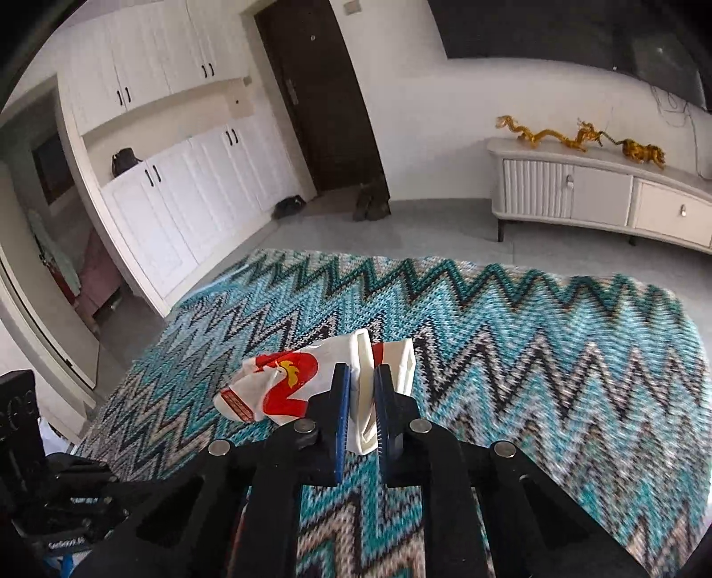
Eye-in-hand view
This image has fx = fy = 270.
- the spot at pixel 530,353-the spot at pixel 210,370 closer to camera: the spot at pixel 530,353
- distance from camera to the spot at pixel 595,310: 15.8 cm
- the spot at pixel 193,471 depth (from camera): 5.3 cm
